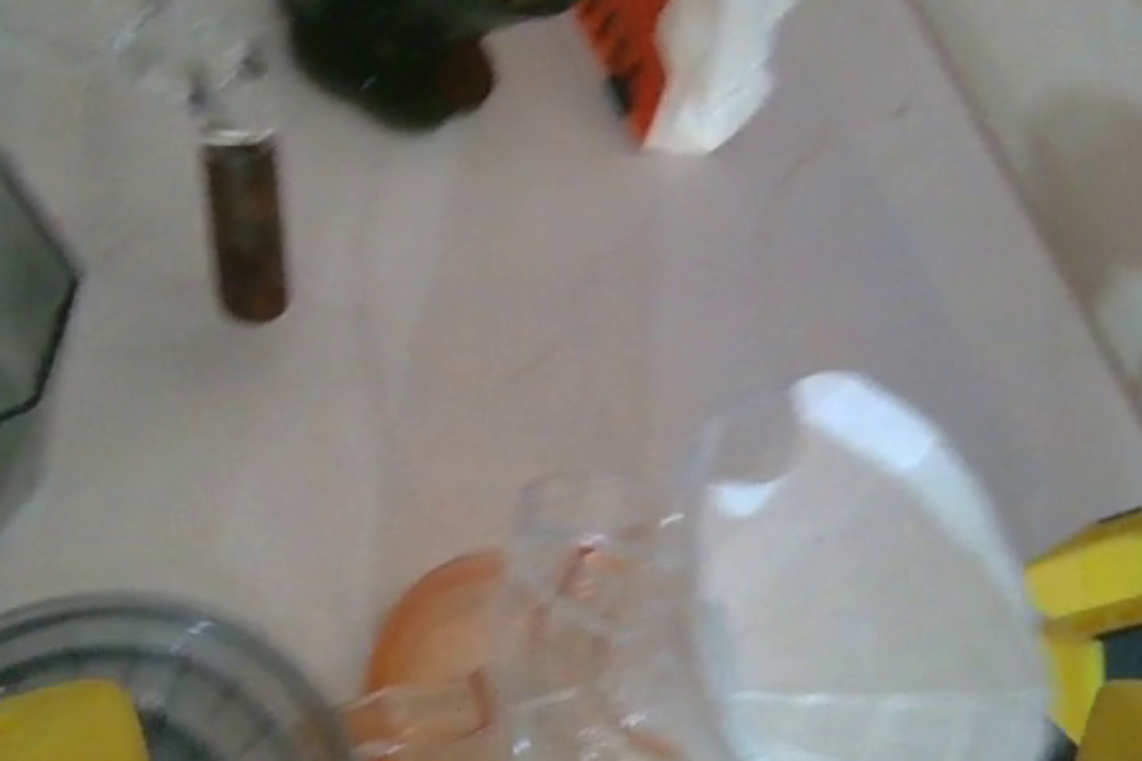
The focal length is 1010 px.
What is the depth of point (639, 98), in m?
0.485
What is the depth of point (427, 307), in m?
0.386
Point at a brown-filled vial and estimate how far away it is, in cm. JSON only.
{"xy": [241, 162], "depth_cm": 26.6}
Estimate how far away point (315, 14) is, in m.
0.375
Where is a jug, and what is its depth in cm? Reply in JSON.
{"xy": [683, 723], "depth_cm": 19.7}
